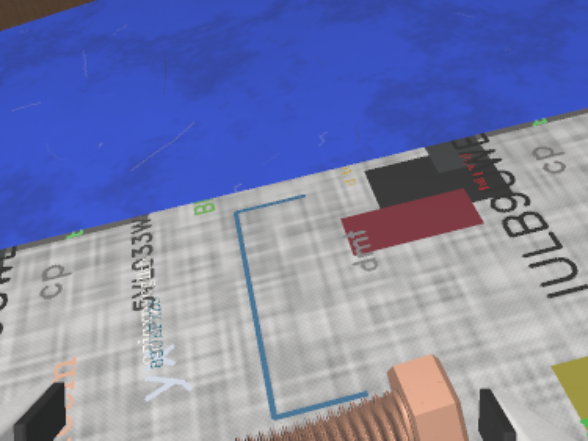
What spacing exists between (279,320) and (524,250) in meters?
0.081

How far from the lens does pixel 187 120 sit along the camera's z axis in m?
0.311

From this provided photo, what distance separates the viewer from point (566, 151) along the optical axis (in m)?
0.256

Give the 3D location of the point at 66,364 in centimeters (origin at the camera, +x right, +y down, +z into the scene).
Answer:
(-7.0, 4.4, 22.0)

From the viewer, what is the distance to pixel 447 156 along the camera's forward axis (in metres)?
0.264

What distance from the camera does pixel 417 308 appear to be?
0.215 m

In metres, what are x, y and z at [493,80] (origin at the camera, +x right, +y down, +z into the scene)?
(0.085, -0.060, 0.298)

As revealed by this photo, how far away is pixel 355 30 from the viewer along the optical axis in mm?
347

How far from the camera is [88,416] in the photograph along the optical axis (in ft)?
0.673

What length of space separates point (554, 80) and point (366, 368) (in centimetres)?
16.1

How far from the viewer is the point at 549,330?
7.93 inches

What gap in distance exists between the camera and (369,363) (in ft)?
0.666

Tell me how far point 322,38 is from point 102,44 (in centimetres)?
12.1

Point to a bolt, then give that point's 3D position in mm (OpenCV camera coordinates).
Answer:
(358, 432), at (15, 50, 167)
